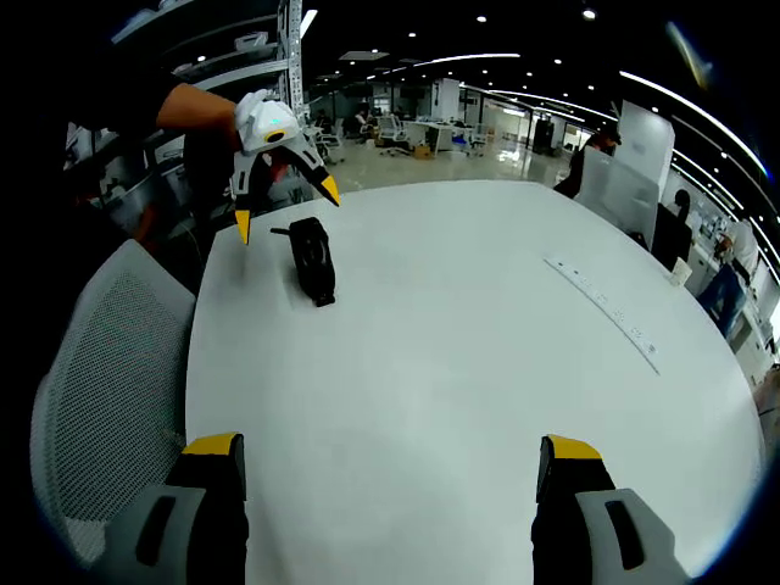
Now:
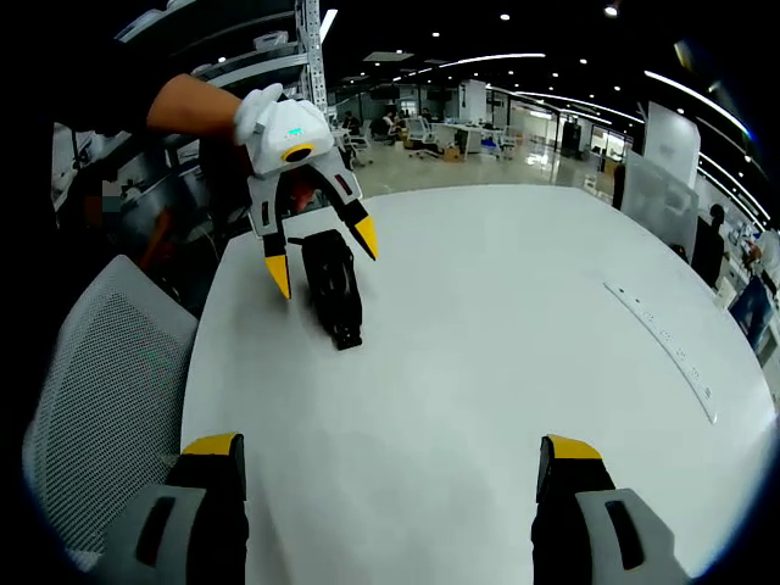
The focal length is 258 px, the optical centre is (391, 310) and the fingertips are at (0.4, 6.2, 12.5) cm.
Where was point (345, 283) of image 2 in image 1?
[322, 255]
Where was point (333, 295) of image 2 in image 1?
[313, 264]
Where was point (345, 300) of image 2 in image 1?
[322, 268]
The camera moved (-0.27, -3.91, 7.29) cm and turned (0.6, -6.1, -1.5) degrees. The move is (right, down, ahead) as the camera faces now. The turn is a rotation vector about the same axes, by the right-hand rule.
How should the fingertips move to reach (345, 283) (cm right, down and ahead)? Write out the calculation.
Same point in image 1: (322, 255)
Lens distortion: too large to triangulate
Depth by eye ≈ 24.6 cm
Right of the camera ≈ -4.5 cm
Down from the camera ≈ -2.7 cm
Offset = (right, down, depth) - fingertips = (-4.5, -2.7, 24.6) - (0.4, 6.2, 12.5) = (-4.9, -8.9, 12.1) cm
Between the fingers? no
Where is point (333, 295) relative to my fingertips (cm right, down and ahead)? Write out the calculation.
Same point in image 1: (313, 264)
Lens distortion: small
Without the rotation = (313, 264) rotated by (-0.6, 6.1, 1.5) degrees = (343, 266)
Shift in y = 266 - 295 = -29 px
Pixels from centre = 266 - 310 = -44 px
Depth = (focal length · move down - pixels from centre · move ahead) / shift = (258 · (-3.91) - (-44) · 7.29) / (-29) = (-1008.78 - (-320.76)) / (-29) = -688.02 / (-29) = 23.7 cm
Right of the camera = (x - centre x) · depth / focal length = (333 - 391) · 23.7 / 258 = -5.3 cm
Down from the camera = (y - centre y) · depth / focal length = (295 - 310) · 23.7 / 258 = -1.4 cm
Offset = (right, down, depth) - fingertips = (-5.3, -1.4, 23.7) - (0.4, 6.2, 12.5) = (-5.7, -7.6, 11.2) cm
Between the fingers? no
